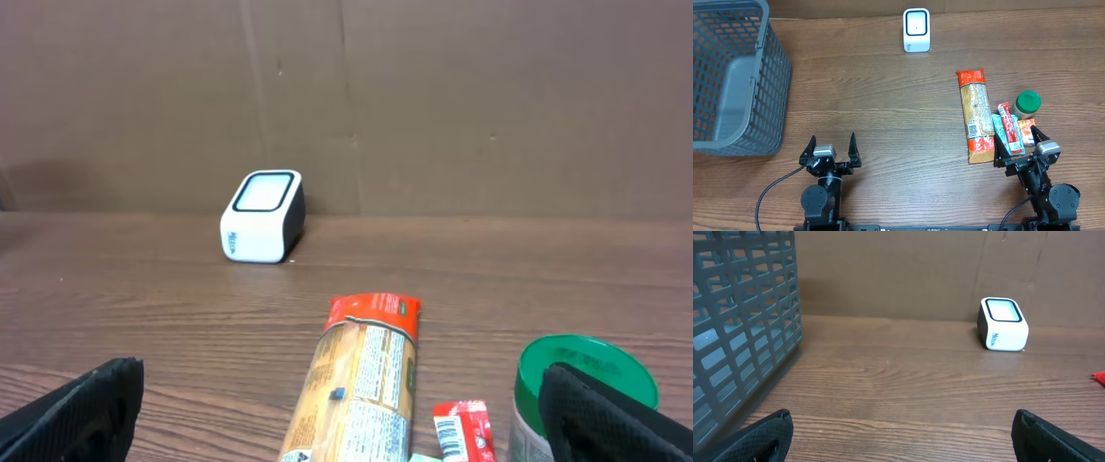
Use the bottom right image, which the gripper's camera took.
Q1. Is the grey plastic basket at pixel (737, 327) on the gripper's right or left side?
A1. left

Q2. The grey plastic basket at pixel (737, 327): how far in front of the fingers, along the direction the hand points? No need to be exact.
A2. about 15 centimeters

